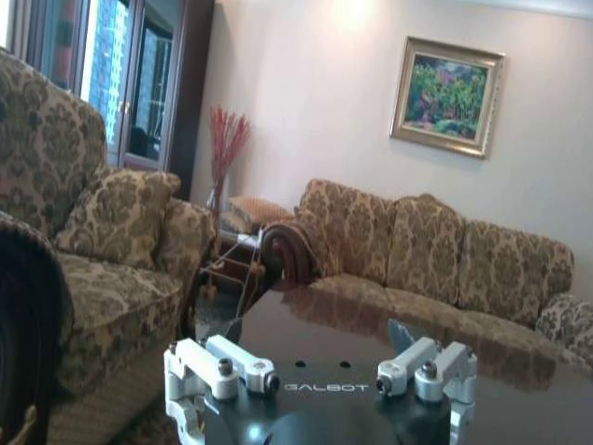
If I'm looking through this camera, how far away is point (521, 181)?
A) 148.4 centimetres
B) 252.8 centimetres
B
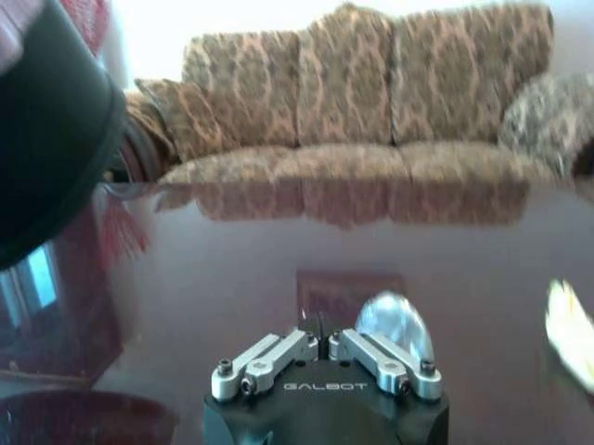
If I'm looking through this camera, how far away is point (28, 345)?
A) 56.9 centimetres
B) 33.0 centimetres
B
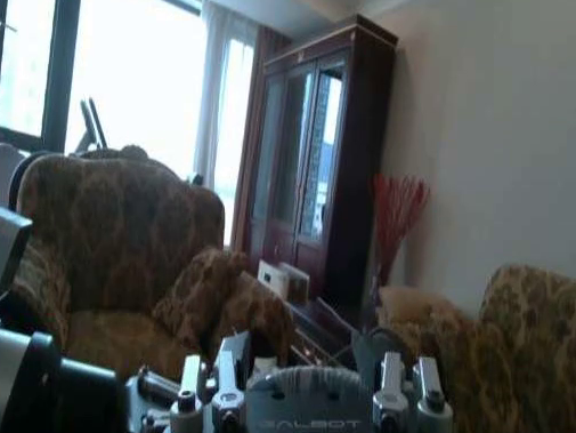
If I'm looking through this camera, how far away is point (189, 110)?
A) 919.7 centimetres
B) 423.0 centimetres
B
